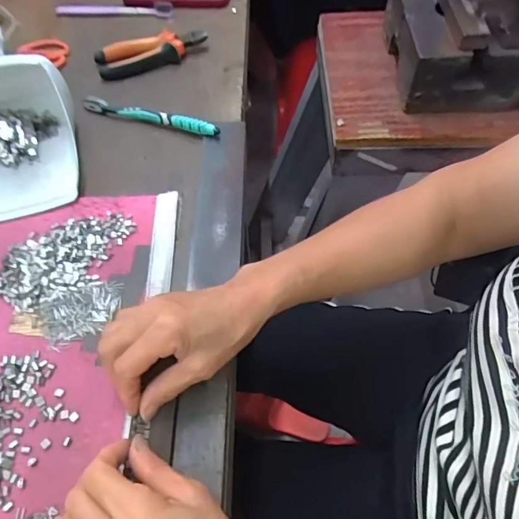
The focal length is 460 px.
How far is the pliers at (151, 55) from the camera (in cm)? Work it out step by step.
Opposite edges: (97, 65), (208, 37)
Physical size across the view: about 15.7 cm
Apparent size = sqrt((208 - 97)^2 + (65 - 37)^2) = 114 px
Distance from the camera = focal length * physical size / apparent size = 460 * 15.7 / 114 = 63.4 cm
